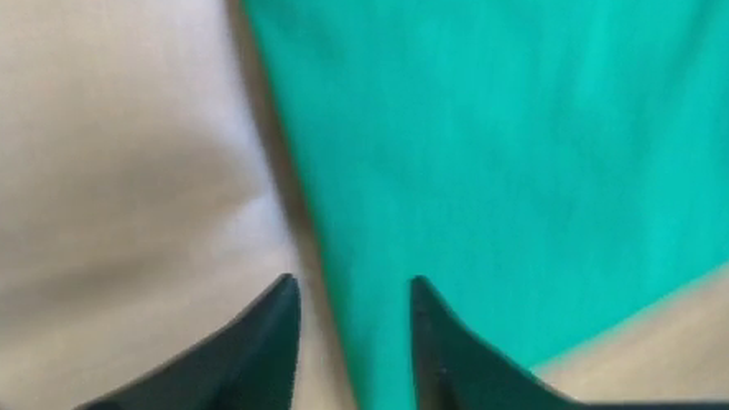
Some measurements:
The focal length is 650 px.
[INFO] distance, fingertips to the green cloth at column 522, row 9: 10.9 centimeters.
